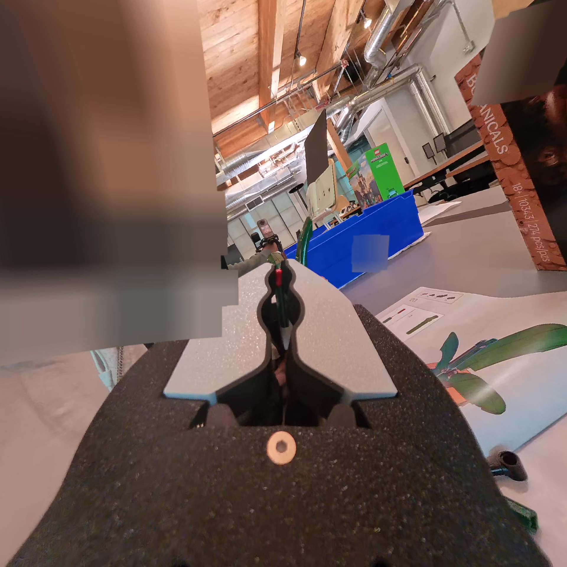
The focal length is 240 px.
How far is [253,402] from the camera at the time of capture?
74 mm

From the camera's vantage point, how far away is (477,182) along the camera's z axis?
202.3cm

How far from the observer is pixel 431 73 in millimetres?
4620

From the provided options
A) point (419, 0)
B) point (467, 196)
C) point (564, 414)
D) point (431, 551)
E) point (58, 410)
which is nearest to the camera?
point (431, 551)

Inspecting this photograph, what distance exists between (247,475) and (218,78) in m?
4.779

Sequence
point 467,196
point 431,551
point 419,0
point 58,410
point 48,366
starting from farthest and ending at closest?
point 419,0
point 467,196
point 48,366
point 58,410
point 431,551

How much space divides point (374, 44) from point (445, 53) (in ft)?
6.021

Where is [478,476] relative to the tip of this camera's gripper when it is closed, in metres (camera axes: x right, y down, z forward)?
(0.042, 0.050, -0.094)

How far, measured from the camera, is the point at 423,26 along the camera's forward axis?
12.965ft

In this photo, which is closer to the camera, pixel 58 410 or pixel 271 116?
pixel 58 410

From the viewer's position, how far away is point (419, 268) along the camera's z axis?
0.379 metres

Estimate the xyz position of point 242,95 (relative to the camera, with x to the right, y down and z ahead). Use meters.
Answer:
(-0.721, -3.311, 4.191)

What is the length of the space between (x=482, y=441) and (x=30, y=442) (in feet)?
0.798

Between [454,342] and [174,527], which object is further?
[454,342]

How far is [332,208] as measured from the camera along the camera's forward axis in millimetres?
1109

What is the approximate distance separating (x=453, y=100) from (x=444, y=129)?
0.461 m

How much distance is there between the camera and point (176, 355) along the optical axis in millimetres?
73

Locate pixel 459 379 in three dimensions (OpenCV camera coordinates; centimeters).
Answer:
(11.0, 6.0, 14.8)

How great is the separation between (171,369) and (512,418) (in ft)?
0.533

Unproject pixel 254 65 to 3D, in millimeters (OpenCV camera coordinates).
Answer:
(-451, -3376, 3688)

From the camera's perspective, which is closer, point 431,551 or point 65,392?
point 431,551

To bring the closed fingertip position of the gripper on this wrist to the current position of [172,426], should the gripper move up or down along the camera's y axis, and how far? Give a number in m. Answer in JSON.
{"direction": "down", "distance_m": 0.044}

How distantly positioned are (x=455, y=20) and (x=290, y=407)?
638.4 centimetres

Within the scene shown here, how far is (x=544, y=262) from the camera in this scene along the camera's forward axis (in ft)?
0.704

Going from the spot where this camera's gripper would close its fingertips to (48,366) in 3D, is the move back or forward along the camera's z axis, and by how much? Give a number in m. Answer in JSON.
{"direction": "forward", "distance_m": 0.032}

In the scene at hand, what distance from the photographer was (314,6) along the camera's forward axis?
3.296 meters

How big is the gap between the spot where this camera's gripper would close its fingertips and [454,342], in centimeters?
15.7
